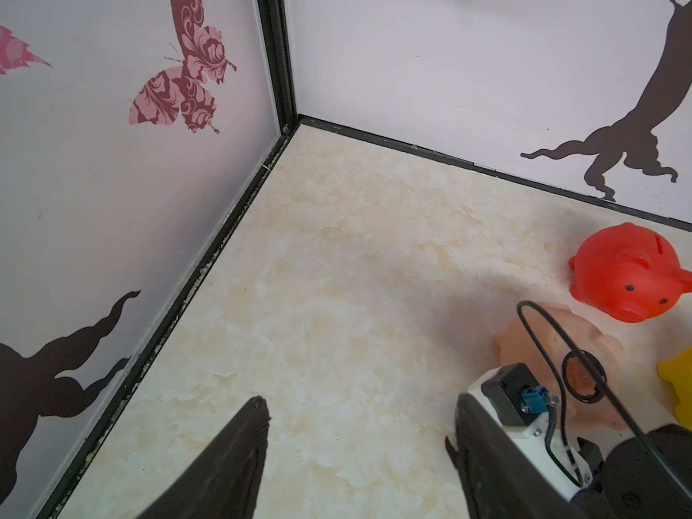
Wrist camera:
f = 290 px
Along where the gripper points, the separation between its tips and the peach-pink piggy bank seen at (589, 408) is 11.4cm.
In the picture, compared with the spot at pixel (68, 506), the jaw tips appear higher.
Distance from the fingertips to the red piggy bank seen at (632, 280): 40.9cm.
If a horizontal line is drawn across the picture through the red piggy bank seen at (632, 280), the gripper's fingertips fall below it.
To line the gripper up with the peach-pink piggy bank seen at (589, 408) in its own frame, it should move 21.3cm to the right and 15.5cm down.
